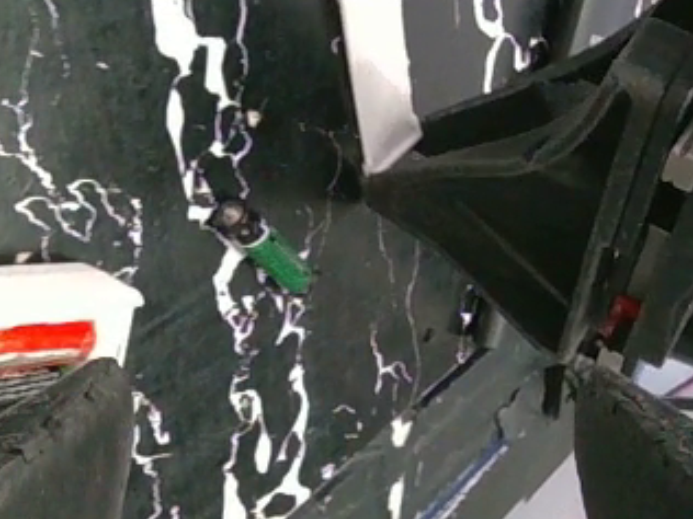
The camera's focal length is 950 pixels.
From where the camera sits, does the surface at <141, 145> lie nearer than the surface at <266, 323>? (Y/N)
Y.
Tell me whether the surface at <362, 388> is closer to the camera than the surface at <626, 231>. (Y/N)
N.
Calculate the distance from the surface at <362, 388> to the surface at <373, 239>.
Around 5.8 cm.
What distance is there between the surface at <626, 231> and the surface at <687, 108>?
Around 3.5 cm.
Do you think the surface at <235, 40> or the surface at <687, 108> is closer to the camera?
The surface at <687, 108>.
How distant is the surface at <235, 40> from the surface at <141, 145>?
Around 3.7 cm.
